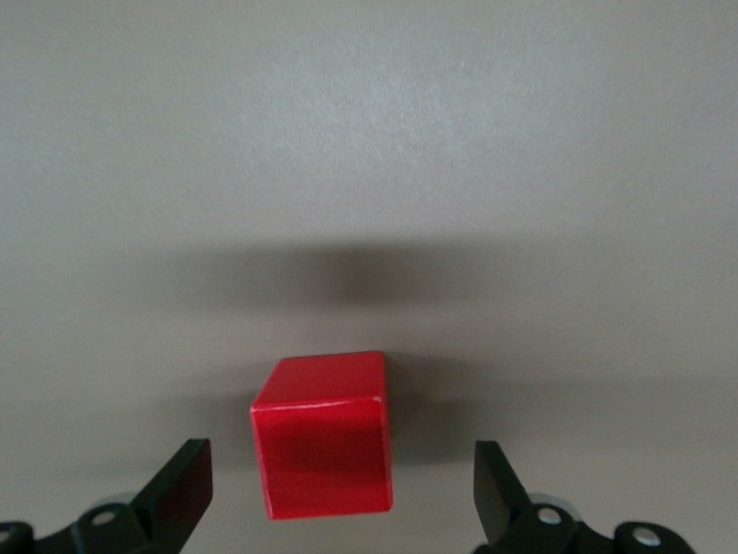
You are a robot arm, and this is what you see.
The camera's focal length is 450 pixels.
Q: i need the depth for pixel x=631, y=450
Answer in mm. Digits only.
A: 219
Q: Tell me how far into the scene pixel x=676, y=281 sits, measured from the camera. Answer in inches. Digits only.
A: 7.9
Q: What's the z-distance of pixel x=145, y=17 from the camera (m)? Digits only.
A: 0.181
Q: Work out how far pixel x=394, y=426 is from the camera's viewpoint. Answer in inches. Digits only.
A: 8.5
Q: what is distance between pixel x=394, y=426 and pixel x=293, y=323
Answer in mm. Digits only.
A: 70
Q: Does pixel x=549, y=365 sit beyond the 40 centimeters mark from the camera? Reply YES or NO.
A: NO
